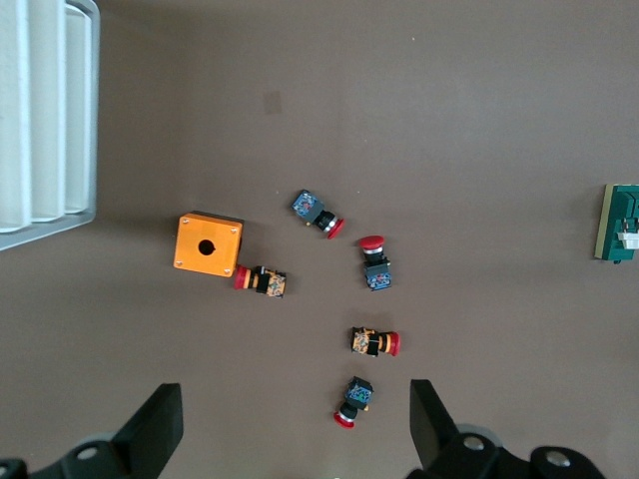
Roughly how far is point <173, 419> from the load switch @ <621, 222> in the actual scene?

69.1 centimetres

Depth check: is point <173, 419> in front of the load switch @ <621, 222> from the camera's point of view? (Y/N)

Y

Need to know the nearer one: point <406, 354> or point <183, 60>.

point <183, 60>

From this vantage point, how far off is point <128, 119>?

52.6 centimetres

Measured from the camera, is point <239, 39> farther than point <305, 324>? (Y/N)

N

